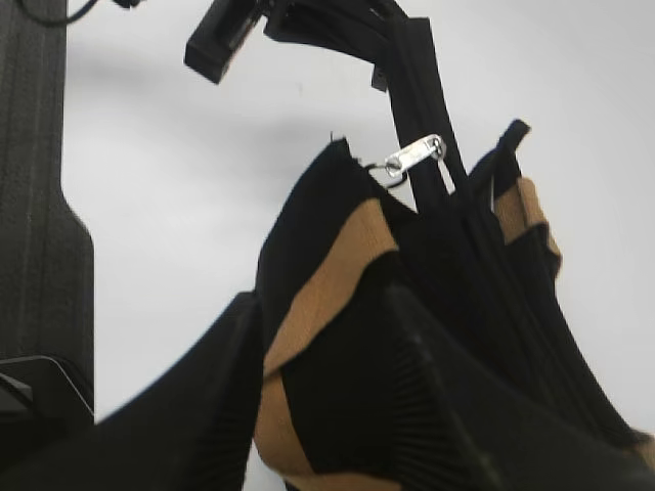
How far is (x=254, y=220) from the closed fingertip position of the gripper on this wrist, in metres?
0.31

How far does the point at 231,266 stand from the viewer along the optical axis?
406 mm

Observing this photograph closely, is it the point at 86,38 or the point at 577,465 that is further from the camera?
the point at 86,38

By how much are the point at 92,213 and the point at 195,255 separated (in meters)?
0.09

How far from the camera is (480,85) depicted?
530 millimetres

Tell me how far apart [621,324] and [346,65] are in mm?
339

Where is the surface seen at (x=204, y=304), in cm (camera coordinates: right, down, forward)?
(-9.8, 6.1, 39.3)

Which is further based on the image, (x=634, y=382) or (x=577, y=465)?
(x=634, y=382)

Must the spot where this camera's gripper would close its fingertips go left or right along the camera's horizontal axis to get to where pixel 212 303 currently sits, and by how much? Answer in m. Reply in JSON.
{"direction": "left", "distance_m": 0.091}

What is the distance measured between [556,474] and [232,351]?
5.4 centimetres

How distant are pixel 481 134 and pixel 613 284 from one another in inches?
7.22

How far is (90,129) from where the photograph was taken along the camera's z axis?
0.43m

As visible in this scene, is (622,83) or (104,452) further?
(622,83)

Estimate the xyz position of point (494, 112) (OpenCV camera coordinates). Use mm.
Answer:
(169, -118, 518)

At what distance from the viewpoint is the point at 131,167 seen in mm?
425

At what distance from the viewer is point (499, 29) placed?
571mm

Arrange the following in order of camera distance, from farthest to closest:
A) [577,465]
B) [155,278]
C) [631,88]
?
[631,88]
[155,278]
[577,465]

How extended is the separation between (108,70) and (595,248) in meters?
0.47

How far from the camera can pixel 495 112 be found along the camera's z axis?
51.9cm

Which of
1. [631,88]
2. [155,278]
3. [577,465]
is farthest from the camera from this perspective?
[631,88]

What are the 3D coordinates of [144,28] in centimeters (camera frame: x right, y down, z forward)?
(-17.6, -19.0, 48.3)

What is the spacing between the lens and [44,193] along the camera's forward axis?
47.12 inches

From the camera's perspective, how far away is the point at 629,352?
1.362ft

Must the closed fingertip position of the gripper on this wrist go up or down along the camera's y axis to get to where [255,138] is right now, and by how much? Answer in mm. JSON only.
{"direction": "up", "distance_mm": 105}

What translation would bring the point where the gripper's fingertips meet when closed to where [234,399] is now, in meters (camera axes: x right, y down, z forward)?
(-0.015, 0.004, -0.034)

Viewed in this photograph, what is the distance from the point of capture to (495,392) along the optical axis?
0.256 feet

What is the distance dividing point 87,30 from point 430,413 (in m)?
0.51
